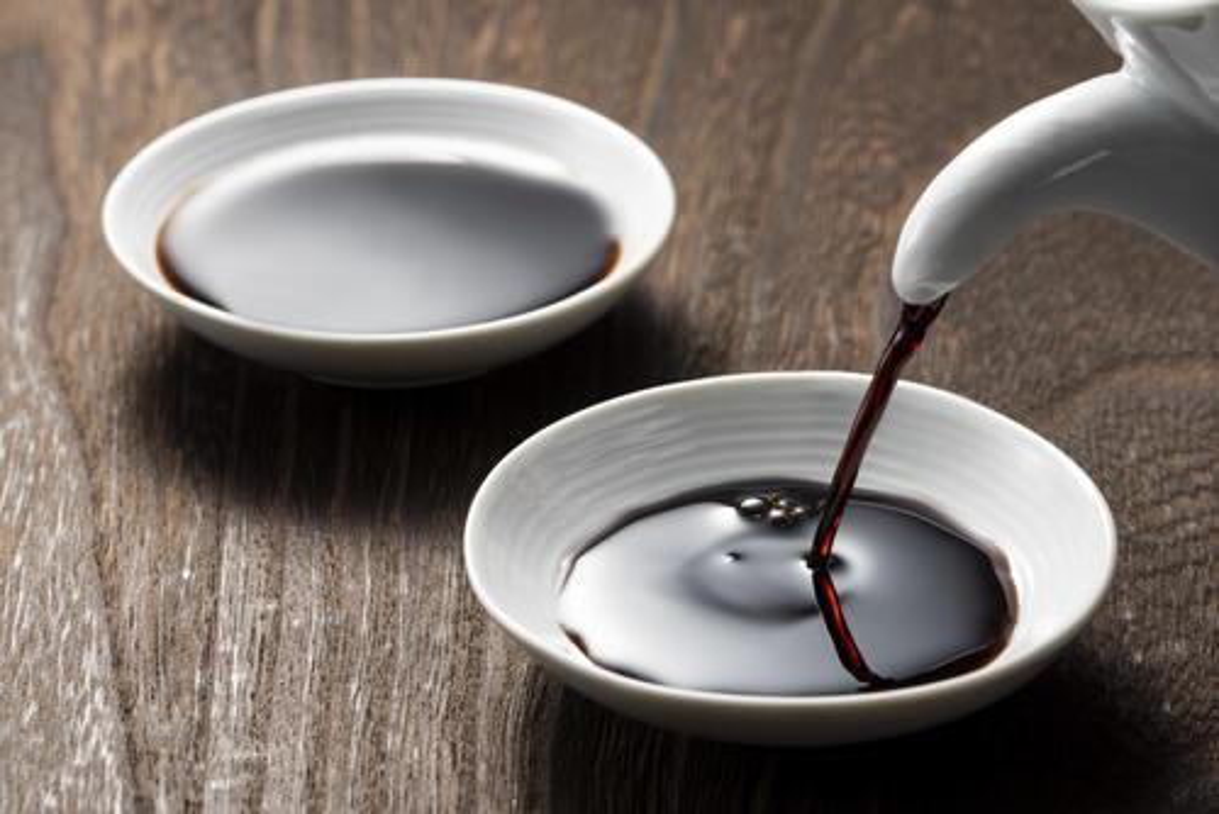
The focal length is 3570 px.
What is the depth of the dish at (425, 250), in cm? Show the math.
Opposite edges: (101, 222), (674, 222)
True size ~ 9.8 cm
Size in pixels = 674 - 101 = 573 px
Depth = focal length * true size / size in pixels = 3570 * 9.8 / 573 = 61.1 cm
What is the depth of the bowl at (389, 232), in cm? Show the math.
Opposite edges: (101, 222), (674, 222)
True size ~ 9.8 cm
Size in pixels = 674 - 101 = 573 px
Depth = focal length * true size / size in pixels = 3570 * 9.8 / 573 = 61.1 cm
